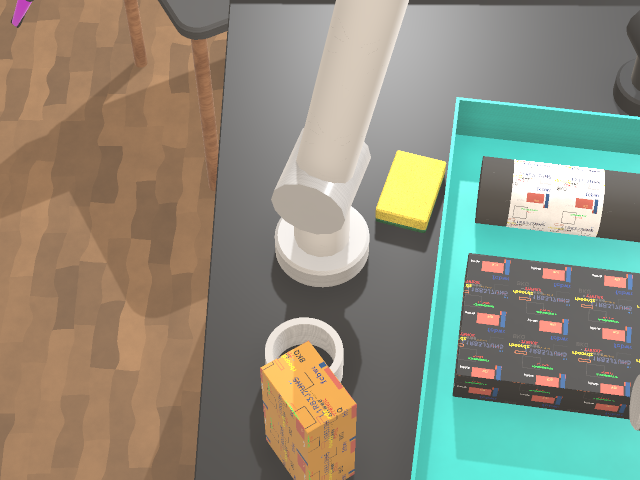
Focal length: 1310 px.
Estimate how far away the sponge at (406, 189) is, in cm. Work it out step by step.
True size: about 7.1 cm
Opposite edges: (385, 183), (435, 199)
Size in pixels = sqrt((435 - 385)^2 + (199 - 183)^2) = 52 px
Distance = focal length * true size / size in pixels = 1310 * 7.1 / 52 = 178.9 cm
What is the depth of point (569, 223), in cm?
165.8
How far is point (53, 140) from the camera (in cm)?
270.0
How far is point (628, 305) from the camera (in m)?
1.58
